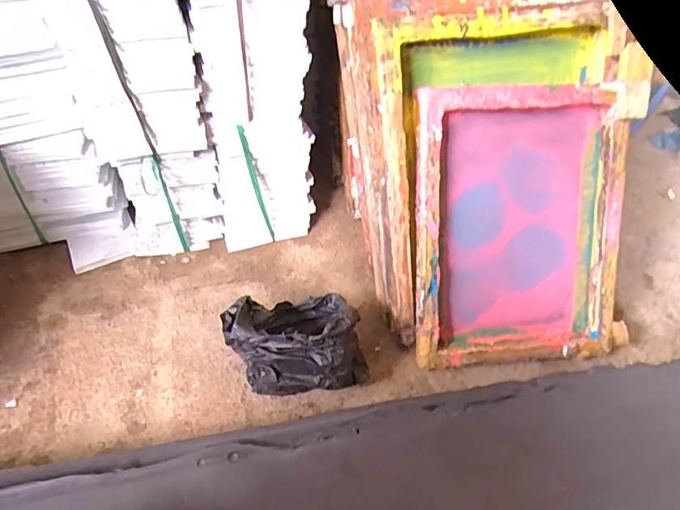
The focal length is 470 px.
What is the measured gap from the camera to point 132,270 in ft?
2.660

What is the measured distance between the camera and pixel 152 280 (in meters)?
0.798

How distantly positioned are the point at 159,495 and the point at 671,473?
58.4 centimetres

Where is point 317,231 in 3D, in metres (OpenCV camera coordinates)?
(-0.042, -0.044, 0.892)

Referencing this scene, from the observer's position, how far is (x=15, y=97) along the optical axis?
2.102 feet

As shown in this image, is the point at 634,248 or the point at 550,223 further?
the point at 634,248

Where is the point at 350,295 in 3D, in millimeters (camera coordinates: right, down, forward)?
(19, 69, 802)

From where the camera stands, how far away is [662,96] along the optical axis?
1.138m

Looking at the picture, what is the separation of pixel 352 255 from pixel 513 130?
34.5 cm

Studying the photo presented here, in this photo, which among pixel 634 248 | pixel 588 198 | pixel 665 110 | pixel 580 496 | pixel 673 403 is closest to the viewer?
pixel 580 496

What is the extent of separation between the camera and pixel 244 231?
85.3 cm

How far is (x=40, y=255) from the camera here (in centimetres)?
81.6

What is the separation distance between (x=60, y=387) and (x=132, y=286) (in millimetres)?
193

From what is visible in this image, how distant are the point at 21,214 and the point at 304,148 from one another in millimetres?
486

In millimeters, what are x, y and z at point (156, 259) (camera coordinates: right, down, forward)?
(-322, 8, 821)

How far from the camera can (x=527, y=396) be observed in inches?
22.82

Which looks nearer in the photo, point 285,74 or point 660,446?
point 660,446

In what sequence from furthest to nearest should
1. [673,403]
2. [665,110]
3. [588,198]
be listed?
1. [665,110]
2. [588,198]
3. [673,403]

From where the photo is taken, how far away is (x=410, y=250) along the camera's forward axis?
2.162 feet

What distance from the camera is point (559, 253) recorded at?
68.9 centimetres

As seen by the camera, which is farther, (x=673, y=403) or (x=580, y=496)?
(x=673, y=403)

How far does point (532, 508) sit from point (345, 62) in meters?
0.608

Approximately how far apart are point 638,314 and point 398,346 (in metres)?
0.403
